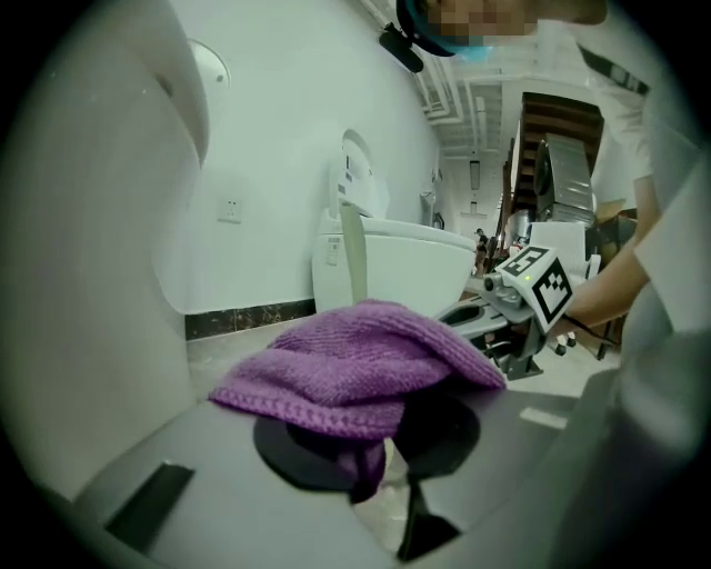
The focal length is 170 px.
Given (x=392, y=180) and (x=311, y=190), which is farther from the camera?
(x=392, y=180)

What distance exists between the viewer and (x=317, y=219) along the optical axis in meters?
0.784

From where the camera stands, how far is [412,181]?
163.8cm

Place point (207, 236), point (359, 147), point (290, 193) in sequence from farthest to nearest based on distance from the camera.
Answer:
1. point (359, 147)
2. point (290, 193)
3. point (207, 236)

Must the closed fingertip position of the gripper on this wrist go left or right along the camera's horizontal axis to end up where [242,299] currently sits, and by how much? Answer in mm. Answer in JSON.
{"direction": "left", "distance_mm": 445}

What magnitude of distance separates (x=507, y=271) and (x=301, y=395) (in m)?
0.259

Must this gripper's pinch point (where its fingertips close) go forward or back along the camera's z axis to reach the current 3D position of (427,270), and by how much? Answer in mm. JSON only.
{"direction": "forward", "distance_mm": 376}

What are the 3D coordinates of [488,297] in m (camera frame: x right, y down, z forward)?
(0.181, 0.017, 0.195)

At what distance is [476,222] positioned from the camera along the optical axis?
16.076ft

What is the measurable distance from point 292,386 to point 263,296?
0.680 metres

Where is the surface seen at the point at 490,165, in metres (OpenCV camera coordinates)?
(2.653, -2.367, 2.346)

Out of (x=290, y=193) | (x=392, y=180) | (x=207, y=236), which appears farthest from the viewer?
(x=392, y=180)

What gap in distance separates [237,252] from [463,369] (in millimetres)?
687

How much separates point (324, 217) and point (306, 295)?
0.387m

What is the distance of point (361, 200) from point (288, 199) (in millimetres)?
415

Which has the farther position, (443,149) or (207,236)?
(443,149)

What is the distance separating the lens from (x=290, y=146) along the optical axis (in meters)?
0.578

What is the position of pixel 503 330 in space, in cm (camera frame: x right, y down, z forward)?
(16.6, 5.2, 14.9)

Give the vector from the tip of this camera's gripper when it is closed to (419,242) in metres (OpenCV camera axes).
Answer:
(0.179, -0.177, 0.359)

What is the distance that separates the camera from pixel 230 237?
0.499 metres

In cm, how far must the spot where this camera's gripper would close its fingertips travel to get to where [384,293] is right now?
43.8

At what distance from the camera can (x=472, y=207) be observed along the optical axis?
420.6cm

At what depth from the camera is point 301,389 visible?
0.063m

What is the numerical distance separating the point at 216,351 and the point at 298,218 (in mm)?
612

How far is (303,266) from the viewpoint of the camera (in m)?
0.777

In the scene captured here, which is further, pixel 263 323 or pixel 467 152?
pixel 467 152

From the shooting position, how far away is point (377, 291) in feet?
1.782
